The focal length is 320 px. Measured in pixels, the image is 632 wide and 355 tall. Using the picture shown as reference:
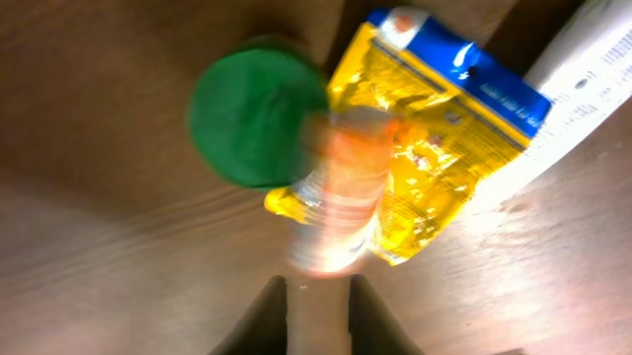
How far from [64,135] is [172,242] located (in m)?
0.116

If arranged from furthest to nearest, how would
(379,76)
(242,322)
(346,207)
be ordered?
1. (379,76)
2. (346,207)
3. (242,322)

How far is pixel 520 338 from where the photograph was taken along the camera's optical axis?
355mm

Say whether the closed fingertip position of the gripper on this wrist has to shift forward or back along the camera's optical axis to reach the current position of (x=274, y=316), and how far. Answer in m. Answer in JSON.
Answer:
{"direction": "back", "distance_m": 0.025}

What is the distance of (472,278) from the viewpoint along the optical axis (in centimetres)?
30.9

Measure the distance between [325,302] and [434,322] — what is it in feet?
0.399

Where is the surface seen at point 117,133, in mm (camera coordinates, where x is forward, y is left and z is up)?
(232, 143, 31)

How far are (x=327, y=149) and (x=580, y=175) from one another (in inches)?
9.56

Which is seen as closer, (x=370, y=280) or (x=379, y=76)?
(x=379, y=76)

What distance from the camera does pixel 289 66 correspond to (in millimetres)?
132

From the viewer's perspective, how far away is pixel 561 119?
202 millimetres

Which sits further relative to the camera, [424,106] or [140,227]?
[140,227]

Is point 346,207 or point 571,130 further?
point 571,130

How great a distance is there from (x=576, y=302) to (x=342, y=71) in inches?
13.59

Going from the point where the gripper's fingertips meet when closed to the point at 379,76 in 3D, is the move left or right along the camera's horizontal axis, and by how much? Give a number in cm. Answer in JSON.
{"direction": "right", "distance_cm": 4.1}

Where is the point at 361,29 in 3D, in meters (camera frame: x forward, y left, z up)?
(0.187, -0.029, 0.087)

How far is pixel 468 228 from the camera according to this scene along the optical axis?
280 millimetres

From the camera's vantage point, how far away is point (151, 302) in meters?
0.316

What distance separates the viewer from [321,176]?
0.448 ft

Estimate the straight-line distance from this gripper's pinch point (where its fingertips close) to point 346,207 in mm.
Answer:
52

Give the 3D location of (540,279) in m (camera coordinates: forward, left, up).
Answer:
(0.312, -0.224, -0.102)

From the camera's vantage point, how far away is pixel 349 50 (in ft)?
0.640

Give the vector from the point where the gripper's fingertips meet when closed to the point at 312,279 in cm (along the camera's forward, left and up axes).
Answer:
(21.1, 0.0, -6.4)

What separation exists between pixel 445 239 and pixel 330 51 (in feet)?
0.624

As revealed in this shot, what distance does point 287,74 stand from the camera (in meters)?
0.133

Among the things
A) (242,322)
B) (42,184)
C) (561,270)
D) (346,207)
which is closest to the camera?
(242,322)

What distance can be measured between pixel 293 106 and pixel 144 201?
0.185 metres
